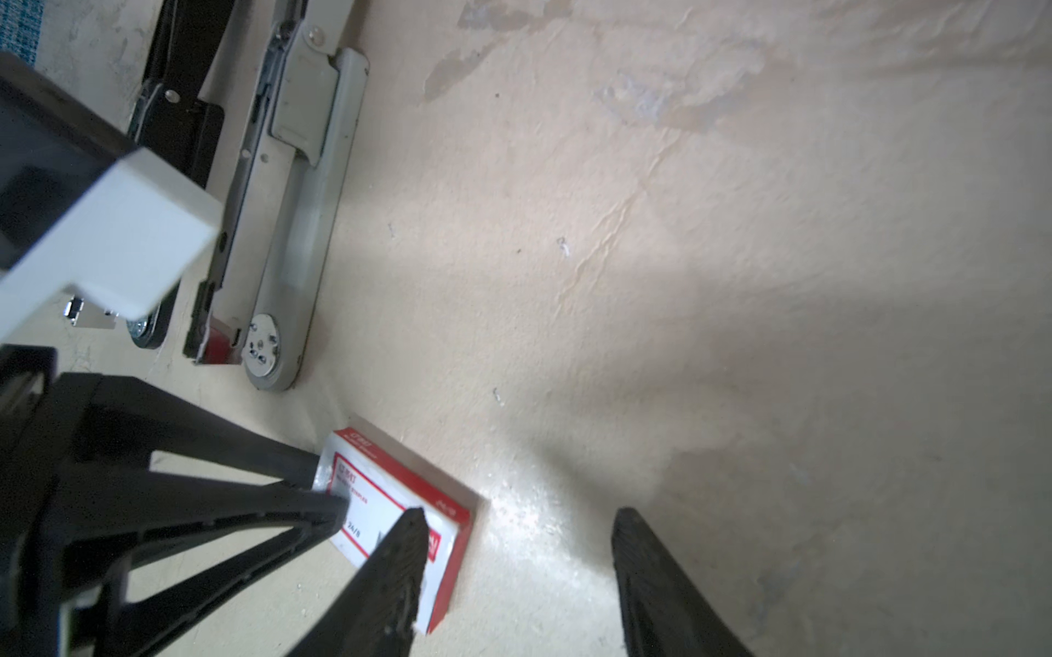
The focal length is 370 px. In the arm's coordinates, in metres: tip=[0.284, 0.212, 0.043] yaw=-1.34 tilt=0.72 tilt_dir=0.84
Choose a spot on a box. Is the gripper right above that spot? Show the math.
Box: at (370, 471)
Going straight down, the gripper lands at: (555, 499)
Offset right in the image ≈ -0.072 m
Offset up in the image ≈ 0.003 m
Image right, in the arm's axes = (cos(yaw), sin(yaw)) = (cos(-1.34), sin(-1.34)) = (0.229, -0.973)
Image up, in the arm's axes = (-sin(yaw), cos(yaw)) = (0.973, 0.229)
Move = offset right * image right + offset up * image up = -0.072 * (0.229, -0.973) + 0.003 * (0.973, 0.229) = (-0.014, 0.071) m
Target = tip + move = (0.284, 0.212) + (-0.014, 0.071) = (0.270, 0.283) m
Distance to move = sqrt((-0.014)^2 + 0.071^2) = 0.072 m
Lined up (within 0.02 m)? 0.072 >= 0.02, so no
